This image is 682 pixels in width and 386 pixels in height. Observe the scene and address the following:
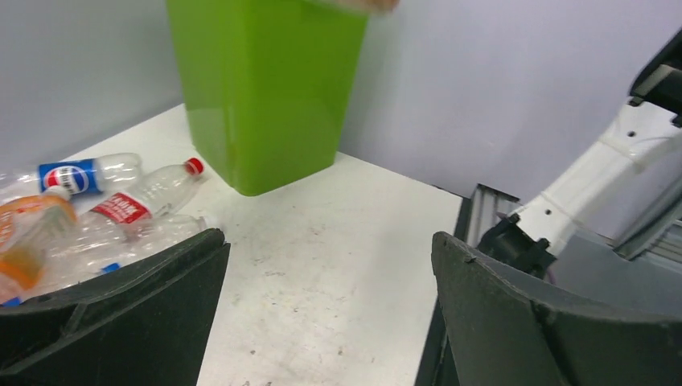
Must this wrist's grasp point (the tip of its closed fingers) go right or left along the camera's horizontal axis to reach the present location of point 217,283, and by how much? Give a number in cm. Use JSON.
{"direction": "left", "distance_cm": 4.3}

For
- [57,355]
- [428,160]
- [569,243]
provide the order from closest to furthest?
1. [57,355]
2. [569,243]
3. [428,160]

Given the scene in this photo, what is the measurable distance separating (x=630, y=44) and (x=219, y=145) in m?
0.692

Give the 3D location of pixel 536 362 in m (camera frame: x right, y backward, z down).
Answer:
(0.040, -0.069, 0.033)

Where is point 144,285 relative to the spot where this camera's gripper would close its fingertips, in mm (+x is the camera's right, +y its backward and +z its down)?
(-44, 62, 5)

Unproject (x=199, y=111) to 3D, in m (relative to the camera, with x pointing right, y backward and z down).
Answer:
(-0.248, -0.618, -0.153)

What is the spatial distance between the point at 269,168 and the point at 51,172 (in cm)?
33.0

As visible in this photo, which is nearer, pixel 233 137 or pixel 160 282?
pixel 160 282

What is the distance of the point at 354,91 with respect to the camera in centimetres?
78.1

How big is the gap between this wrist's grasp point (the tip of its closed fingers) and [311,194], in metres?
0.521

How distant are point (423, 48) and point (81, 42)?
61.8 cm

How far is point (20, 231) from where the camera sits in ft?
1.371

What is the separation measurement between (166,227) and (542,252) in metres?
0.499

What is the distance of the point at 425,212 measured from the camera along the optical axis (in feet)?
2.232

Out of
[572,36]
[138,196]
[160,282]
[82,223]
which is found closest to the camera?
[160,282]

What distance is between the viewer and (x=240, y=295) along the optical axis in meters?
0.479

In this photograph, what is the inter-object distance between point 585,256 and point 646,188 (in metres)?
0.161

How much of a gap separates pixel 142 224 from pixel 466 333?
0.501 meters

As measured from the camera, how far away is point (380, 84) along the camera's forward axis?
29.48 inches

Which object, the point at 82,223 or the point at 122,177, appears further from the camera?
the point at 122,177

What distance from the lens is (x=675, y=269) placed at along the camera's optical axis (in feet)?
2.212

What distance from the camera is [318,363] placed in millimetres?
424

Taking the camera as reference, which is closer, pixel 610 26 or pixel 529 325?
pixel 529 325

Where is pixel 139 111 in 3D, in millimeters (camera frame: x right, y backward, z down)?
(-440, -761, -189)

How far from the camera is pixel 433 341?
0.475m

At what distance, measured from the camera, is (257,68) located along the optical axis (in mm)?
477

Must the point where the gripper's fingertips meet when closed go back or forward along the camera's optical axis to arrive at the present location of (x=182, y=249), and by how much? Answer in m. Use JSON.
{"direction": "back", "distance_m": 0.036}
